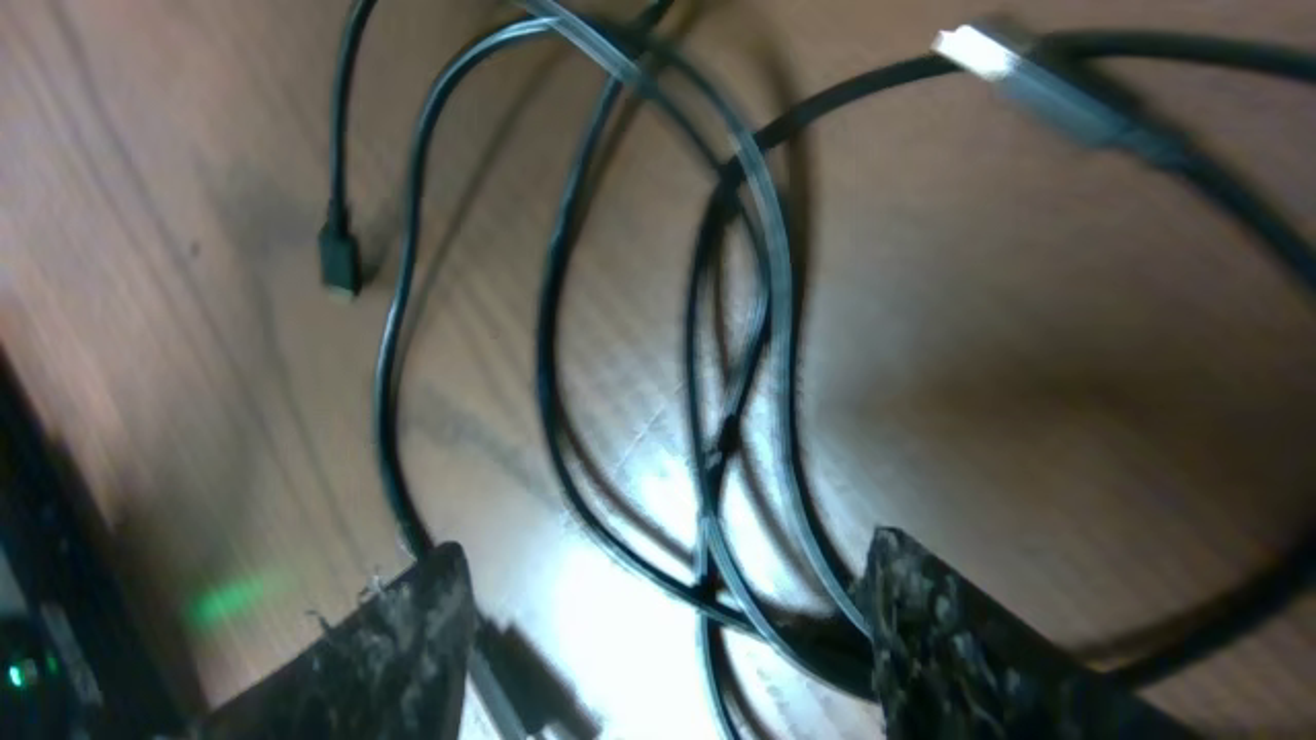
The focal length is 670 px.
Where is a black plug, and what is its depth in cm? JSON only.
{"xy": [340, 249], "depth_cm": 20.4}
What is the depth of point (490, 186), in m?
0.184
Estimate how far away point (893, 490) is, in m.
0.141
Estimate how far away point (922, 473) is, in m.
0.138
